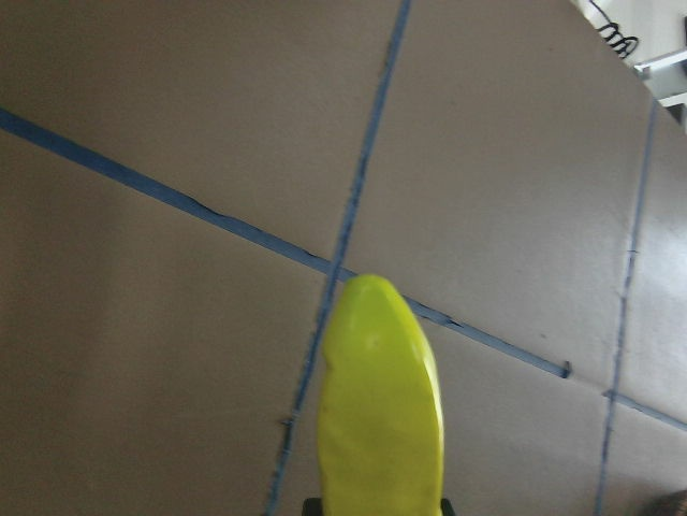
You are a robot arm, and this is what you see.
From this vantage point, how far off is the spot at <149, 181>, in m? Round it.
Looks like 0.30 meters.

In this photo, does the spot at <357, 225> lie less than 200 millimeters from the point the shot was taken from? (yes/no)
no

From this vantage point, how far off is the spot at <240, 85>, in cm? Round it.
34 centimeters from the camera.

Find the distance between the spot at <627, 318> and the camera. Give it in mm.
The camera is 598 millimeters from the spot at <627, 318>.

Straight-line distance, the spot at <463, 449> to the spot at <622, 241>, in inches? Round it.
My estimate is 13 inches.

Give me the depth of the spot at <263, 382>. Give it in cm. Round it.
Roughly 34 centimeters from the viewpoint.

